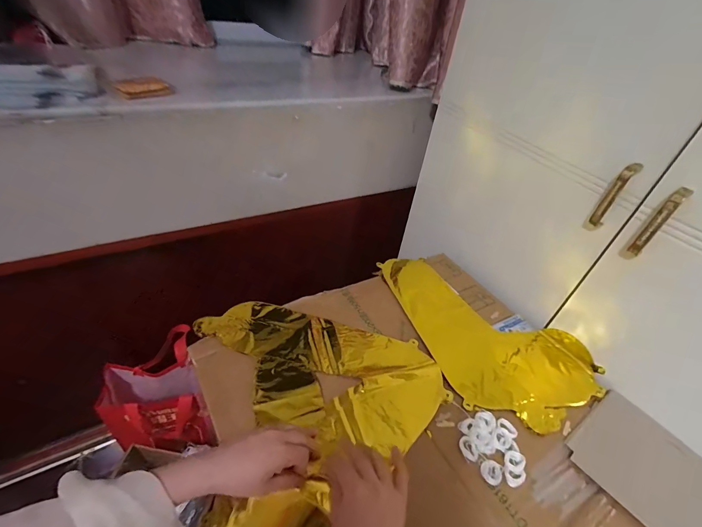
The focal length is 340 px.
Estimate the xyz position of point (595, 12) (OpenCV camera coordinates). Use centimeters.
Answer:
(38.2, -39.3, 53.4)

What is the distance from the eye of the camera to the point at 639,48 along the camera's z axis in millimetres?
499

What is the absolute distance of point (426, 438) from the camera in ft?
1.591

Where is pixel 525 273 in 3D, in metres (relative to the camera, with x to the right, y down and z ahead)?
(0.346, 0.020, 0.674)

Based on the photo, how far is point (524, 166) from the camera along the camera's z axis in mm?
648

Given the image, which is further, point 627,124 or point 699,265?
point 627,124

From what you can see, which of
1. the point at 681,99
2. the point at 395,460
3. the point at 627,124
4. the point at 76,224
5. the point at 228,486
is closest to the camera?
the point at 228,486

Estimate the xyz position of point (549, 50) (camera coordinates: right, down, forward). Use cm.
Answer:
(34.4, -36.9, 59.1)

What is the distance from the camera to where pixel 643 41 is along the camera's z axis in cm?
49.3

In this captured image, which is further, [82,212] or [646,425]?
[82,212]

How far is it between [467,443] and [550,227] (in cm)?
39.7

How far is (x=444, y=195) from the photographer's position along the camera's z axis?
32.35 inches

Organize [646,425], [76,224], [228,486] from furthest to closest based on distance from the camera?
[76,224] → [646,425] → [228,486]

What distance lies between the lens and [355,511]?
1.135 feet

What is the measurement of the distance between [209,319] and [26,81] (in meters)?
0.544

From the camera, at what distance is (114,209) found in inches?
28.84

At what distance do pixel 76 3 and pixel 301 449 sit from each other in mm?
1315

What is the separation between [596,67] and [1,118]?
92.0cm

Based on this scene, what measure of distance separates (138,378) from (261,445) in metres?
0.732

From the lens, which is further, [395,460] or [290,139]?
[290,139]

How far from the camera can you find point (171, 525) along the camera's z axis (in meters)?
0.337

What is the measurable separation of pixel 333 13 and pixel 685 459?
1462mm

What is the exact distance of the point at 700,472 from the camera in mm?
505
